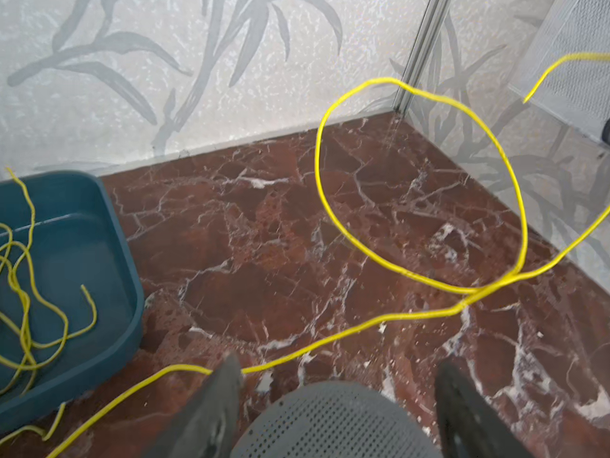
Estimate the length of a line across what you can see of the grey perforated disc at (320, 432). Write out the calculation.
Real size ≈ 15.4 cm
Opposite edges: (245, 432), (423, 432)
Size in pixels = 423 − 245 = 178 px
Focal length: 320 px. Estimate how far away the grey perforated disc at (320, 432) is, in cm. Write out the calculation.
Depth = focal length × real size / size in pixels = 320 × 15.4 / 178 = 27.7 cm
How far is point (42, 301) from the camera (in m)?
0.34
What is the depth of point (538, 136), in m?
0.65
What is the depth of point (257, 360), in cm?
35.9
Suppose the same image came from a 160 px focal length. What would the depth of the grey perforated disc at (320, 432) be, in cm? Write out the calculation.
Depth = focal length × real size / size in pixels = 160 × 15.4 / 178 = 13.8 cm
